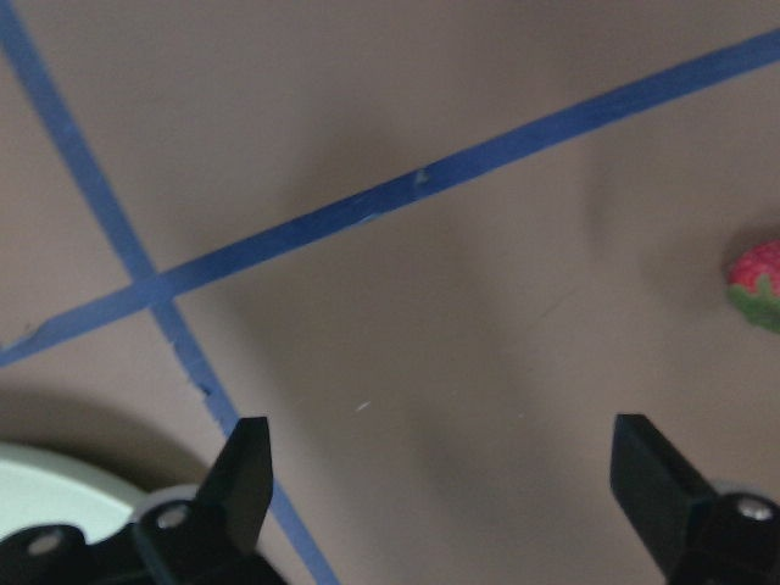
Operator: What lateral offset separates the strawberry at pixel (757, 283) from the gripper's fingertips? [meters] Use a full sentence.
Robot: Measured sideways from the fingers, the position of the strawberry at pixel (757, 283) is 0.105 m right.
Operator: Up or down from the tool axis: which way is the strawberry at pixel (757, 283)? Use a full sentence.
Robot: In the tool frame, the vertical direction toward the strawberry at pixel (757, 283) is up.
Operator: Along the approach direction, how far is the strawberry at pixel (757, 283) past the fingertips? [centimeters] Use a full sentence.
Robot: Along where the gripper points, the separation between its tips and the strawberry at pixel (757, 283) is 3.7 cm.
